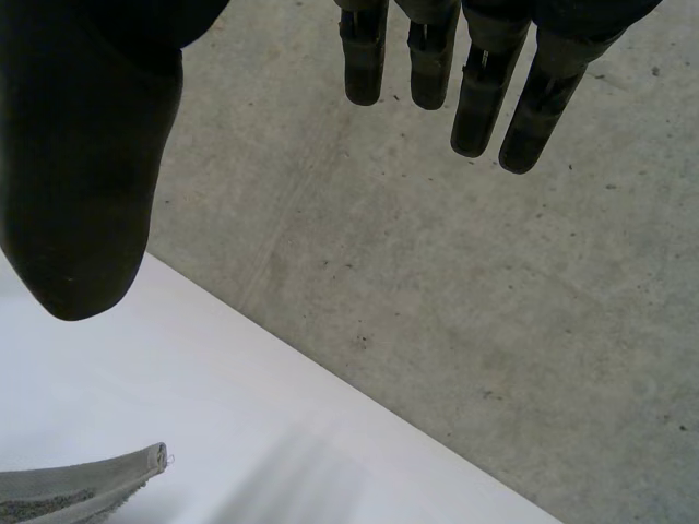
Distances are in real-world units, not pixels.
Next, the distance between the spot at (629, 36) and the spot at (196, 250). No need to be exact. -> about 28 inches
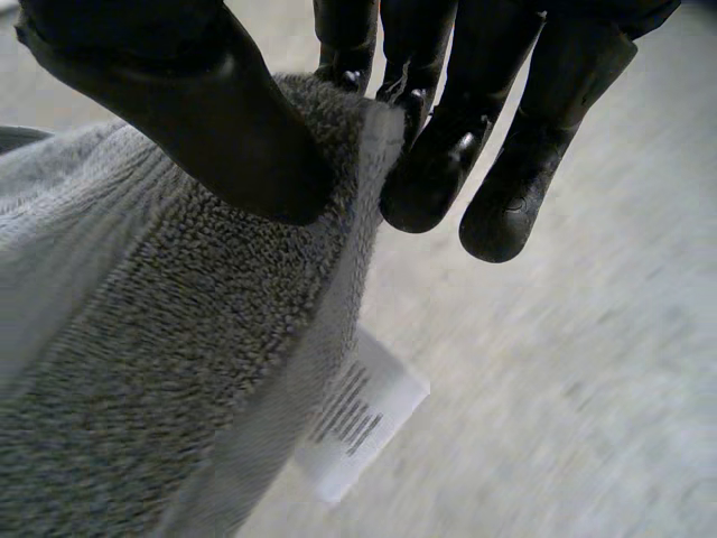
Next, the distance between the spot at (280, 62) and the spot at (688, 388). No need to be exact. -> about 31 inches
